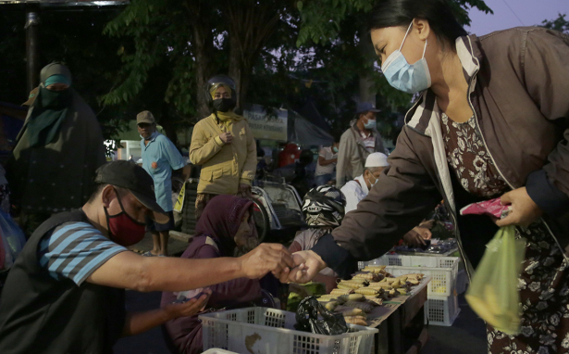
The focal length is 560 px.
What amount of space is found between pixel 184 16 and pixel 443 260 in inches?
273

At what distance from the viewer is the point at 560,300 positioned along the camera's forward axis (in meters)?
1.95

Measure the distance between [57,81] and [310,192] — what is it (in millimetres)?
2339

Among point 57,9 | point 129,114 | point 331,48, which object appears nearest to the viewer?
point 57,9

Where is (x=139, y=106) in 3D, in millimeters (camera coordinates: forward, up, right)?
(14145, 1804, -3708)

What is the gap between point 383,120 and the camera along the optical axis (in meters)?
21.0

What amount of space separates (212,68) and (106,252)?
789 centimetres

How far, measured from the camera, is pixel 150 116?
7906 millimetres

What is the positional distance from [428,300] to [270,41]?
865cm

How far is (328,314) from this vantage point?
2.90 metres

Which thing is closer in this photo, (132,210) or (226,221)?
(132,210)

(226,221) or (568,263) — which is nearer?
(568,263)

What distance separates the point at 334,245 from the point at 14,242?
9.18 ft

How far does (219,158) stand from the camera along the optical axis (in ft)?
21.3

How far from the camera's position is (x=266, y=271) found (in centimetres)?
228

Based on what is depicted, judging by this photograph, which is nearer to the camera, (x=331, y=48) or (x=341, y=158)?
(x=341, y=158)

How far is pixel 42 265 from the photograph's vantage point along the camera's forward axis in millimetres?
2008

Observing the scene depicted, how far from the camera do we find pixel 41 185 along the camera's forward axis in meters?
4.25

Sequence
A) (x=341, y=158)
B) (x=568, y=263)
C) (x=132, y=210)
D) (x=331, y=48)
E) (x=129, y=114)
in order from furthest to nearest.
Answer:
(x=129, y=114)
(x=331, y=48)
(x=341, y=158)
(x=132, y=210)
(x=568, y=263)

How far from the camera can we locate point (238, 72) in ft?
30.7

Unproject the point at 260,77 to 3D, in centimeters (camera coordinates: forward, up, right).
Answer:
(1435, 256, -62)

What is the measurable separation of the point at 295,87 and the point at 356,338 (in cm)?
1003

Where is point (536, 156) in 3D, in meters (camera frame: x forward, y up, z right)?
(1.82, 0.07, 0.81)
